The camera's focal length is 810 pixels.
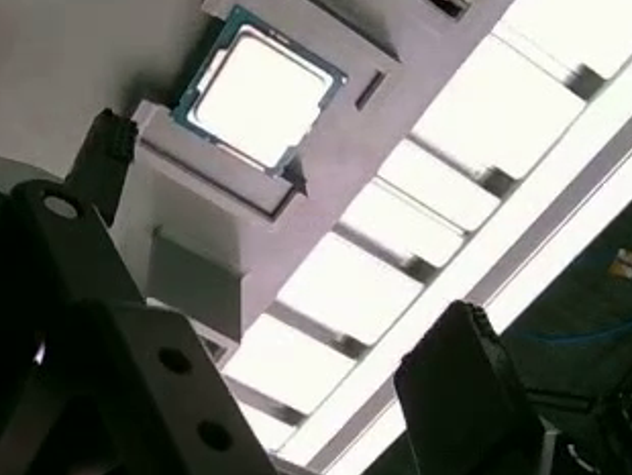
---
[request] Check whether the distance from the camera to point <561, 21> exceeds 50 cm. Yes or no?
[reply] No
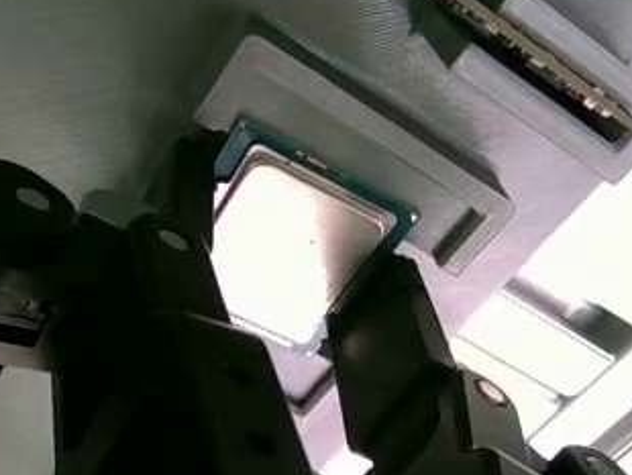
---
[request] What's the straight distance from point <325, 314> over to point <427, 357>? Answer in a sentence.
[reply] I'd say 3.2 cm.
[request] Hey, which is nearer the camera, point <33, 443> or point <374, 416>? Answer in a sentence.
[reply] I'd say point <374, 416>.
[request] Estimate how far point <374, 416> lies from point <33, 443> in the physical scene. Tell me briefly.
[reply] Around 9.3 cm, point to point.
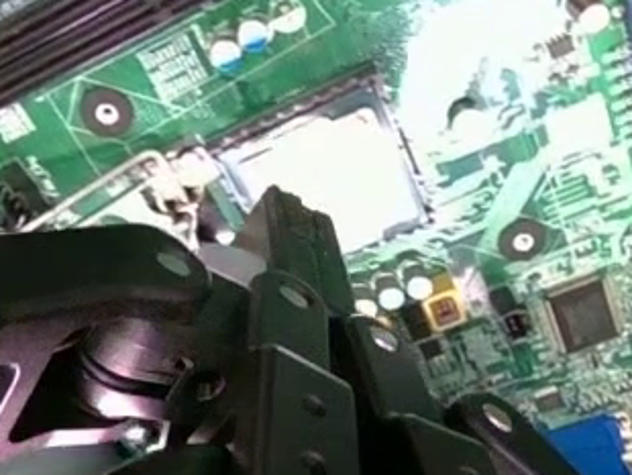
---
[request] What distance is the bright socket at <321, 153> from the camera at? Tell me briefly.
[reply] 18.6 cm or so.
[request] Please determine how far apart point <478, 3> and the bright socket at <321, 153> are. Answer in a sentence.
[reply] That's roughly 4.5 cm.
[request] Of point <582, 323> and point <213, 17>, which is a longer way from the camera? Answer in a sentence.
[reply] Point <582, 323> is further.
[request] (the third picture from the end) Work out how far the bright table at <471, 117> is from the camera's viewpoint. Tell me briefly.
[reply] Roughly 26.4 cm from the viewpoint.
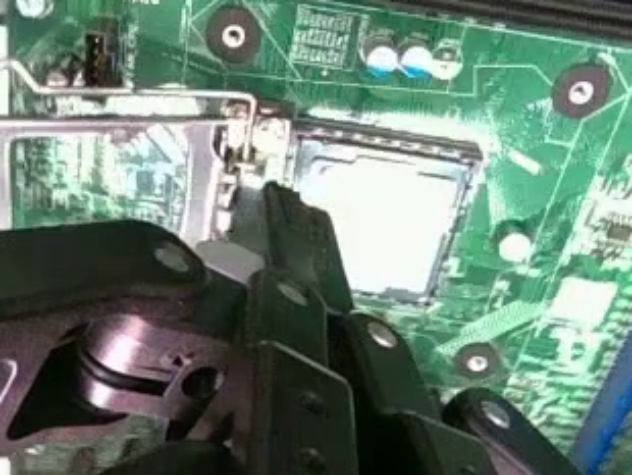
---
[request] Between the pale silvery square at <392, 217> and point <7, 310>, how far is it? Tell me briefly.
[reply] Estimated: 11.8 cm.
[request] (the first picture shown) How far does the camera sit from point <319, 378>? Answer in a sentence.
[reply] Its depth is about 31.1 cm.
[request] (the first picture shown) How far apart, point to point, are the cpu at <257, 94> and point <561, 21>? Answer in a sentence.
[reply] The distance is about 9.4 cm.
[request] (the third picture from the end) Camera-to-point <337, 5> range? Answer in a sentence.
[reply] The camera is 14.0 cm from point <337, 5>.
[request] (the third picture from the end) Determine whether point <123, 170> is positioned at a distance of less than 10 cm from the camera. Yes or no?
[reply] No
